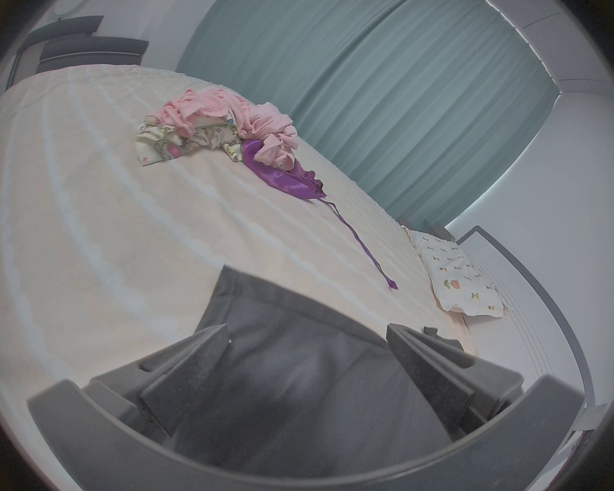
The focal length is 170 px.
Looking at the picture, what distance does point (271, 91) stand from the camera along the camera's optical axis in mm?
1090

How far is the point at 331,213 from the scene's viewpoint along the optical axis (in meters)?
0.429

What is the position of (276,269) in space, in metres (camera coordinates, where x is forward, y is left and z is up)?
(0.198, 0.035, -0.027)

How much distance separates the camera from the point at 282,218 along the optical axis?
275mm

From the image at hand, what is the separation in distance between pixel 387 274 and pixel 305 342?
1.072 ft

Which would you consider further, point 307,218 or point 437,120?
point 437,120

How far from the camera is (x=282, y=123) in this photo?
29.7 centimetres

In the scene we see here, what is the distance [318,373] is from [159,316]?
13.8 centimetres

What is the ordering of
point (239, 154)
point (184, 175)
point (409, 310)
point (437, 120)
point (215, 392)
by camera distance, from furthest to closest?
point (437, 120)
point (409, 310)
point (239, 154)
point (184, 175)
point (215, 392)

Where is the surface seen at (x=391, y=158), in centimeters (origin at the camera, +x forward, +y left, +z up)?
(119.7, -66.2, 68.7)

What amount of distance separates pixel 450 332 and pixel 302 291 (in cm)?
66.5

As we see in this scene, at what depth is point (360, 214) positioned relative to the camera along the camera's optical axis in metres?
0.606

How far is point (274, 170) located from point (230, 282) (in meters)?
0.284

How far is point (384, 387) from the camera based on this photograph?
0.168 meters

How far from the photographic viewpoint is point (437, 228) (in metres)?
1.273

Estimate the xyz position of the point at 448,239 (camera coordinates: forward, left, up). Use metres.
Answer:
(1.090, -1.074, 0.040)

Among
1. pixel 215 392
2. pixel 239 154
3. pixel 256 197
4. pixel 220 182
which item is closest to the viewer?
pixel 215 392

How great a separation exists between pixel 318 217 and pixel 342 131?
1193 millimetres

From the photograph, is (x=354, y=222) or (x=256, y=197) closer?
(x=256, y=197)

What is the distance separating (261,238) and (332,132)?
134.9 centimetres

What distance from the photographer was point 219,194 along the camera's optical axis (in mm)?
218

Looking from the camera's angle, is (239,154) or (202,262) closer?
(202,262)

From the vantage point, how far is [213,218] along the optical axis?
0.611 feet
